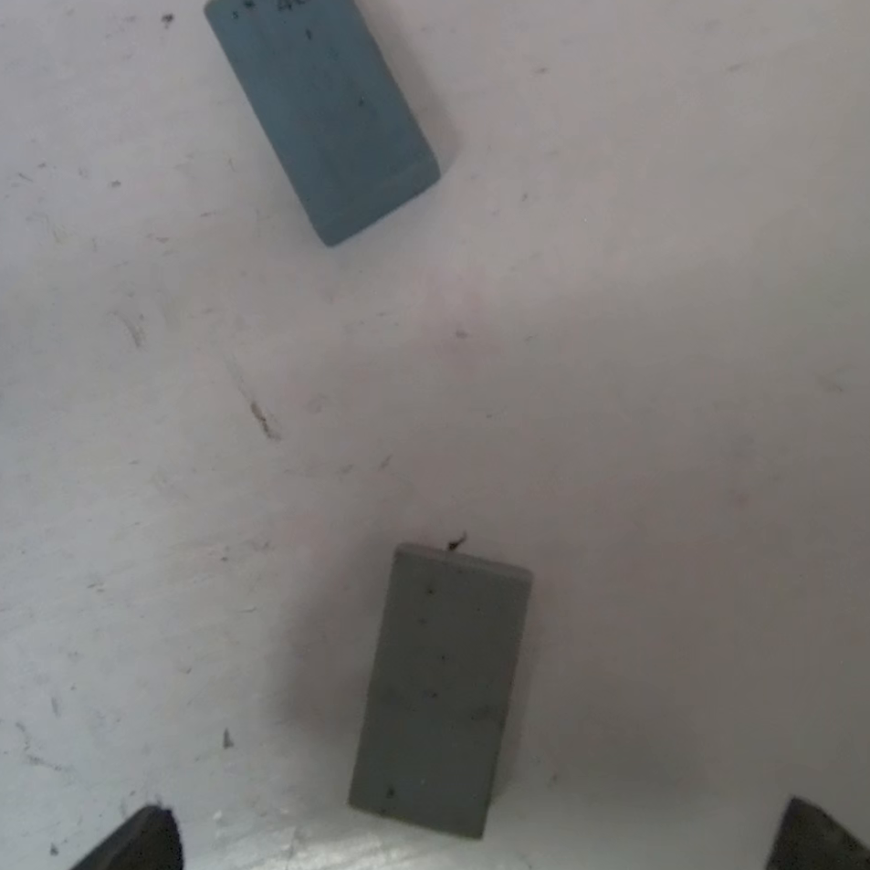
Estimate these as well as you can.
The distance between the lens and the grey eraser is 11 cm.
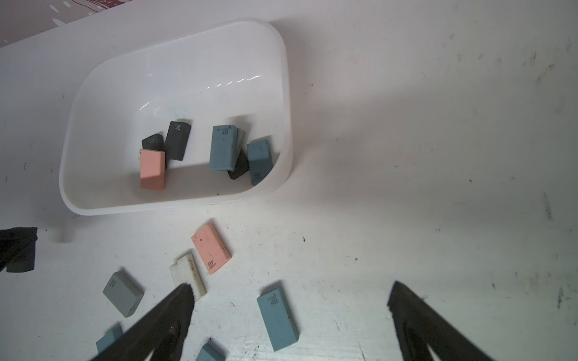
The distance between the lens and the loose blue eraser at pixel x=276, y=316 is 19 cm.
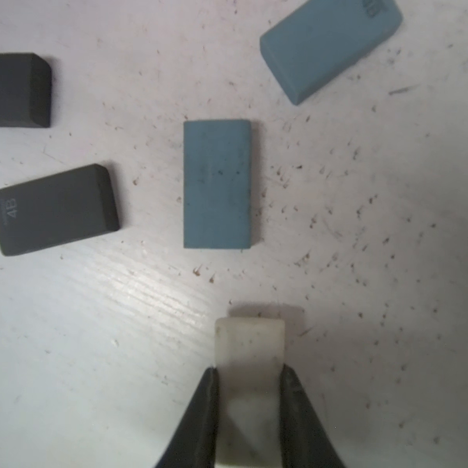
The distance between the lens and the white eraser at pixel x=250, y=339 is 9 cm.
